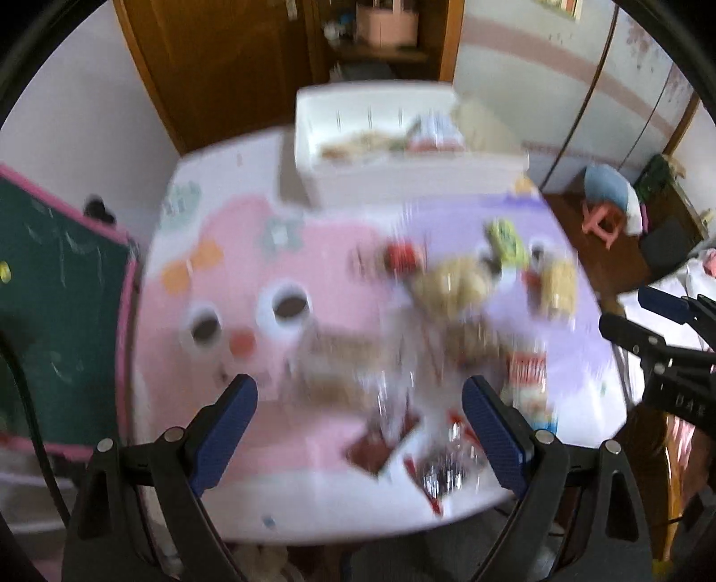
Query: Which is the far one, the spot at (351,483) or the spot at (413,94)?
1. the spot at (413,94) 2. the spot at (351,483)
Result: 1
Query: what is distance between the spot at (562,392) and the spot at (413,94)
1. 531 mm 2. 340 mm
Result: 1
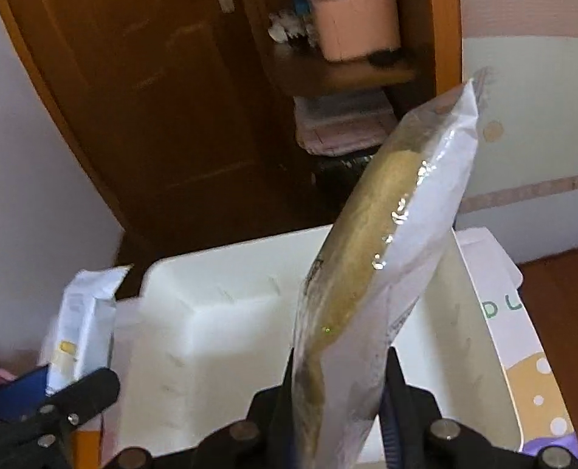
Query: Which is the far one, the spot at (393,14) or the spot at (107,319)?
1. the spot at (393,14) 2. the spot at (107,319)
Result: 1
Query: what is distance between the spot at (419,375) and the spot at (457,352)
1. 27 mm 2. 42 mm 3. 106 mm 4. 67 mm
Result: 2
